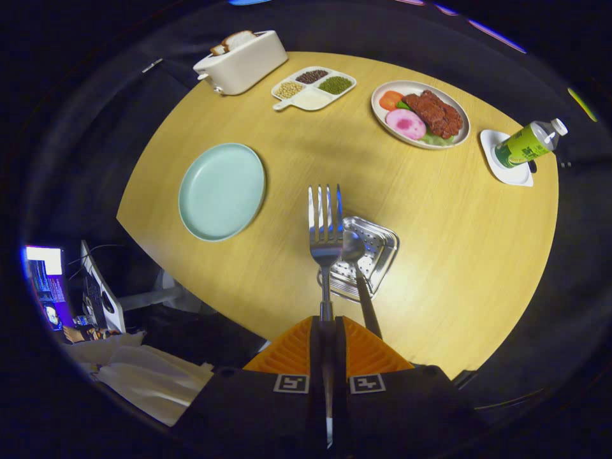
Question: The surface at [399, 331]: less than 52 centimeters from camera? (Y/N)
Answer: Y

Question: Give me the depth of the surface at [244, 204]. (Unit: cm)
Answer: approximately 36.7 centimeters

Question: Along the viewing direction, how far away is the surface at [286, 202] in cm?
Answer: approximately 35.8 centimeters

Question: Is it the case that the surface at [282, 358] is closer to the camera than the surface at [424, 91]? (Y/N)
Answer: Y

